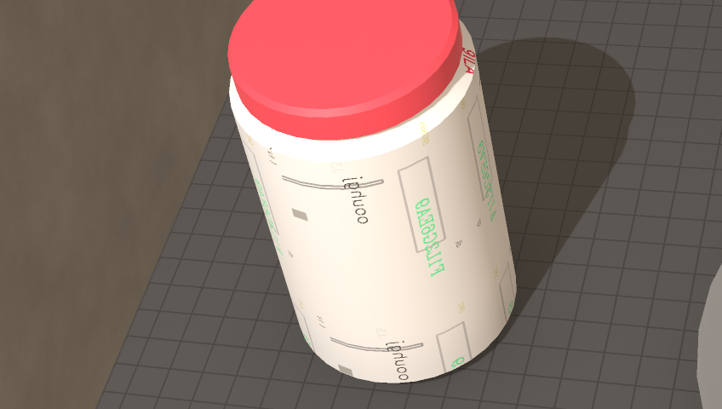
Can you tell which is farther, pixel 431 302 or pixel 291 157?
pixel 431 302

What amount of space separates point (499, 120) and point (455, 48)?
0.18 metres

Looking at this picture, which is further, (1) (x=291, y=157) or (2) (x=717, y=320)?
(2) (x=717, y=320)

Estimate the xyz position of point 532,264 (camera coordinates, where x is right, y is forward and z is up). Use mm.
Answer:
(70, 787, -25)

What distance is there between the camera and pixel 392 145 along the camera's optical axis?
66.0 centimetres

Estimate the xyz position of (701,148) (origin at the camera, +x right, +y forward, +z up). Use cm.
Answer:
(14.4, 81.4, 2.4)

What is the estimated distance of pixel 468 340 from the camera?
743 mm

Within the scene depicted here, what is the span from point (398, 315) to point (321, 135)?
0.09 metres

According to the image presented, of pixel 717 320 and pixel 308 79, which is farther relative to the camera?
pixel 717 320

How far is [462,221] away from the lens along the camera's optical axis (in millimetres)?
702

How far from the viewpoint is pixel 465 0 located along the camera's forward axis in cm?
90.6

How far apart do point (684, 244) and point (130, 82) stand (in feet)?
1.18

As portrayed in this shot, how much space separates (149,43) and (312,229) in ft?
1.23

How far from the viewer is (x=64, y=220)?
0.96 meters

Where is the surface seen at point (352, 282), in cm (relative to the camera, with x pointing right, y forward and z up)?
(-0.3, 70.8, -2.9)

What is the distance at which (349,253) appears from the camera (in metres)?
0.70

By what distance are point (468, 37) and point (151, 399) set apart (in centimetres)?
20.3

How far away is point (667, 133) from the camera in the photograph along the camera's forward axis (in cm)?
82.4

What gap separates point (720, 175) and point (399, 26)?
19.5cm

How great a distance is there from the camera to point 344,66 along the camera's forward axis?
0.66 metres

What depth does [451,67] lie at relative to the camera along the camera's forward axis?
666mm
